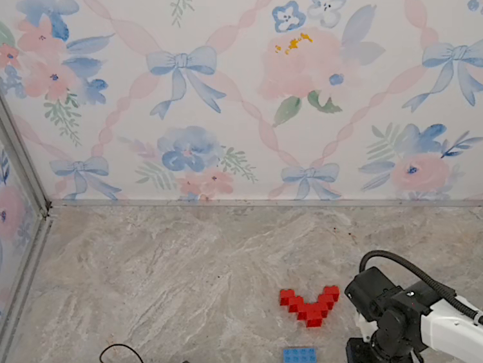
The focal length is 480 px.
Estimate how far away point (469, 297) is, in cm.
105.9
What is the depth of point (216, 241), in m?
1.161
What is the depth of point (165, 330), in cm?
100.4
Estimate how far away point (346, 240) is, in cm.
116.2
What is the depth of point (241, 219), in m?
1.201
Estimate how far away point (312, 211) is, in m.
1.220
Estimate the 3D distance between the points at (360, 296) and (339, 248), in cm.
42.6
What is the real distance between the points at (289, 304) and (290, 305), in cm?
0.2
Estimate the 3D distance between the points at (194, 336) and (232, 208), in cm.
37.5
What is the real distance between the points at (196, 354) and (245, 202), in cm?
45.6
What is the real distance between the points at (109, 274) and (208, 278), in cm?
22.7
